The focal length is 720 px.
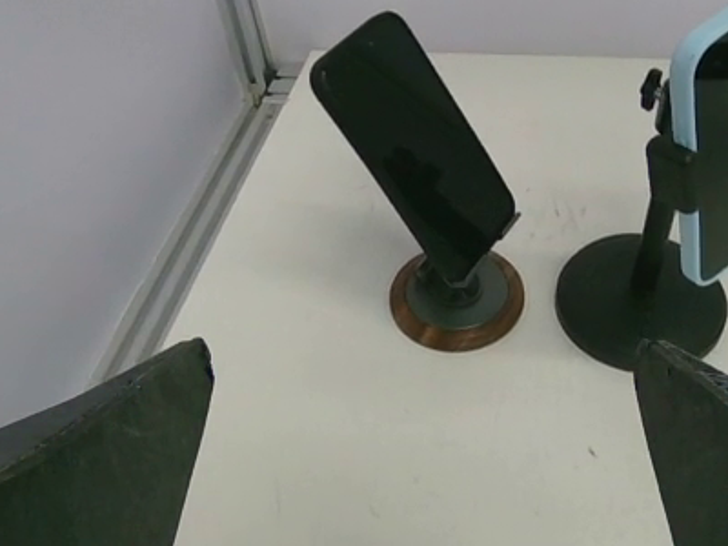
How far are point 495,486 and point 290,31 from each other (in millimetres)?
528

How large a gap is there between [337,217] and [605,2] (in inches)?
12.85

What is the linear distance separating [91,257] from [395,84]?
28.4 centimetres

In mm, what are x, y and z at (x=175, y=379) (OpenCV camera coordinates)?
(-34, 19, 133)

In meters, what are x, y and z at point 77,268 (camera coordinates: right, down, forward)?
(-0.206, -0.003, 0.537)

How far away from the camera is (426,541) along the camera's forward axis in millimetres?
387

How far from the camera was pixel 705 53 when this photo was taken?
0.871ft

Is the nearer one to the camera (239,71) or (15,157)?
(15,157)

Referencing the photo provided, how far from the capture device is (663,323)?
0.438 meters

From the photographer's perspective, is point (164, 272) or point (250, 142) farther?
point (250, 142)

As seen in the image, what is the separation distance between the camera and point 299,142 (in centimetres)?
64.9

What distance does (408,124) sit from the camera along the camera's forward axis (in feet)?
1.323

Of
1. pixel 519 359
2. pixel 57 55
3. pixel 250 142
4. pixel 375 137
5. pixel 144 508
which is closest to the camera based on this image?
pixel 144 508

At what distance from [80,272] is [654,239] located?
1.316 feet

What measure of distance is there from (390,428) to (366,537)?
6.9cm

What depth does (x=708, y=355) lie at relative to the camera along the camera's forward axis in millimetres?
437

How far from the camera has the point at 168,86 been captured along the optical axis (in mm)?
634

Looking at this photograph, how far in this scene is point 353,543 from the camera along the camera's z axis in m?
0.394

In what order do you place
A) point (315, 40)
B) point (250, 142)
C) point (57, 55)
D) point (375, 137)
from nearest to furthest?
point (375, 137)
point (57, 55)
point (250, 142)
point (315, 40)

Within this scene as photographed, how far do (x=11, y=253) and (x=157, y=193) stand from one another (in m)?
0.174

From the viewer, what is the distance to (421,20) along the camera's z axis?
0.702 metres

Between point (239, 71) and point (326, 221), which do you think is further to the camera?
point (239, 71)

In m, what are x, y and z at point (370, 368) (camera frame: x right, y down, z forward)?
(0.005, 0.063, 0.471)
